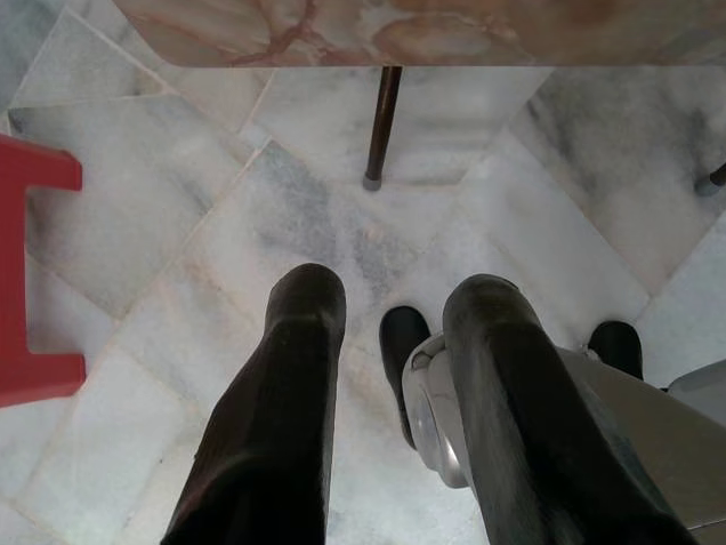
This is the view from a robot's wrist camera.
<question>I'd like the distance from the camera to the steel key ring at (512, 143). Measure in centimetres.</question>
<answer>Steel key ring not visible.</answer>
